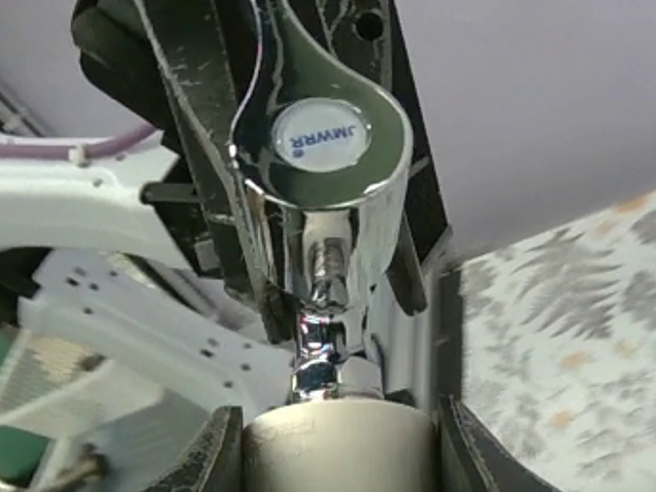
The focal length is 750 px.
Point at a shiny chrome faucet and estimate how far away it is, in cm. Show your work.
Location: (320, 138)
Edge pixels: (236, 167), (408, 166)
Apparent size = √((408 - 236)² + (167 - 166)²) = 172 px
Real size ≈ 3.2 cm
Depth = focal length × real size / apparent size = 750 × 3.2 / 172 = 14.0 cm
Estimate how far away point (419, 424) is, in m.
0.127
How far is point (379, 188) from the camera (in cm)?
13.7
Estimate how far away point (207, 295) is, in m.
0.804
